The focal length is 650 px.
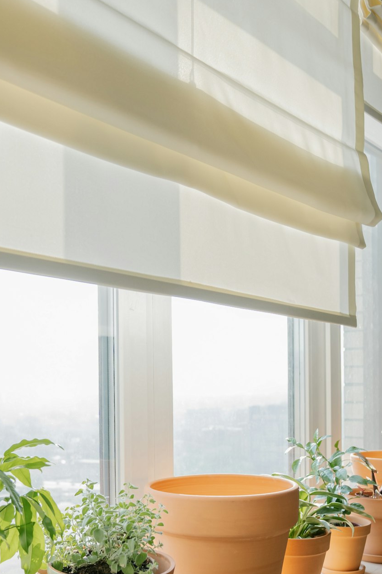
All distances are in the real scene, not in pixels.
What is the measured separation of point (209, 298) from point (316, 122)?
421mm

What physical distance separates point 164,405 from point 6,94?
58cm

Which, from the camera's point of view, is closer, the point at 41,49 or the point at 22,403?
the point at 41,49

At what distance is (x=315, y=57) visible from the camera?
44.5 inches

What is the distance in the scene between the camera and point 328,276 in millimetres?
1141

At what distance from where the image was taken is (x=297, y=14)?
3.62 feet

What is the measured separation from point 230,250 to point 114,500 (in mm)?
424

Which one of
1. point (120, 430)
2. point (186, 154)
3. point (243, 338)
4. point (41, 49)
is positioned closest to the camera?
point (41, 49)

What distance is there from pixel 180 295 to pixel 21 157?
10.7 inches

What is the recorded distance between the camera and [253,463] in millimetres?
1358

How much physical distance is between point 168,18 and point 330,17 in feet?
1.52

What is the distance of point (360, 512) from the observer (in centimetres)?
116

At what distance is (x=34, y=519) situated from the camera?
0.64 meters

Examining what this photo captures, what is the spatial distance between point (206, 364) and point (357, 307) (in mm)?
795

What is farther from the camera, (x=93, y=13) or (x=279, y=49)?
(x=279, y=49)

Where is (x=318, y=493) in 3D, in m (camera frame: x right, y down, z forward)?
(0.23, 0.37, 1.14)

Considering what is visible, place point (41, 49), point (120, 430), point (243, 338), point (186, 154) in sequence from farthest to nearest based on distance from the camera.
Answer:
point (243, 338)
point (120, 430)
point (186, 154)
point (41, 49)

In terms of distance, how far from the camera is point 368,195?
1189 mm

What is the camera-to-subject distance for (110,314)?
1.01 m

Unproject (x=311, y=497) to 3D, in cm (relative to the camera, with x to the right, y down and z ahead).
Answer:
(22, 38, 117)

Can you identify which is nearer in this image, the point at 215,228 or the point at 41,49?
the point at 41,49

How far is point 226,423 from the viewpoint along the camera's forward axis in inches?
50.2

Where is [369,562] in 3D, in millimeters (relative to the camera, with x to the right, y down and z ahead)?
(363, 559, 1293)
